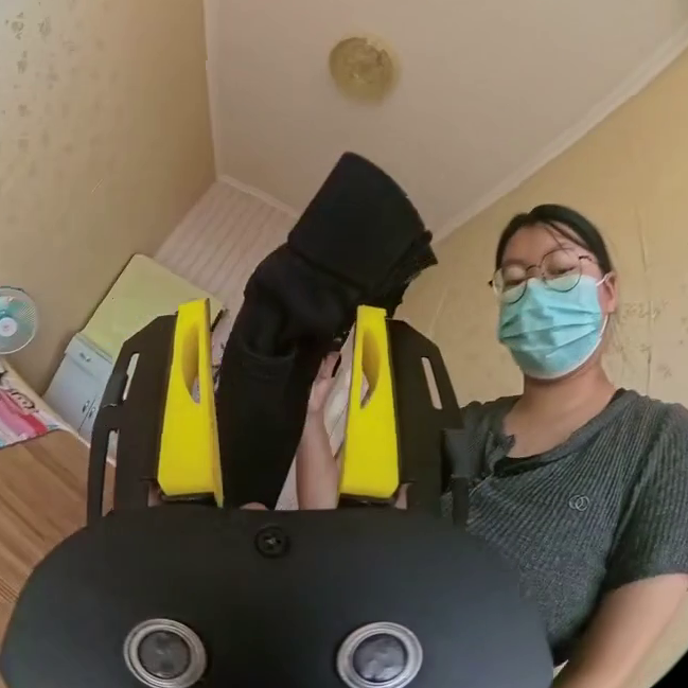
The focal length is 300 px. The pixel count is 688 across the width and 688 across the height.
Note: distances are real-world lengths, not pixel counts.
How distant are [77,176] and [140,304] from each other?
1239 mm

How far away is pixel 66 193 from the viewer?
3.493 feet

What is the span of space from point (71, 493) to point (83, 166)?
1.751 meters

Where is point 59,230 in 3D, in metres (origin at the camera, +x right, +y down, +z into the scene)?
(-1.702, -0.656, 1.162)

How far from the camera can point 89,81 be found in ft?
2.423

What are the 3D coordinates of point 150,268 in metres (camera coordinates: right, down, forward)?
(-1.687, -0.637, 2.176)

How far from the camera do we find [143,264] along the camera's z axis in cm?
215.7

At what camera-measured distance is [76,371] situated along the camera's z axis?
5.904 ft

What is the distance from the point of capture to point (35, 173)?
0.784 m

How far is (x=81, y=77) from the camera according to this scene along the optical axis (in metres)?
0.678

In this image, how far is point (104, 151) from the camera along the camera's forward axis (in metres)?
1.157

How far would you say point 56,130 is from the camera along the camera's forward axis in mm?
760

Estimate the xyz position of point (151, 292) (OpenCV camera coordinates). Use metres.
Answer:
(-1.640, -0.419, 2.161)

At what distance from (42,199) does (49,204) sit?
0.060 m

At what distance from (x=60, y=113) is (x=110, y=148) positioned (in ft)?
1.602

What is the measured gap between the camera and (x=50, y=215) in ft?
3.398
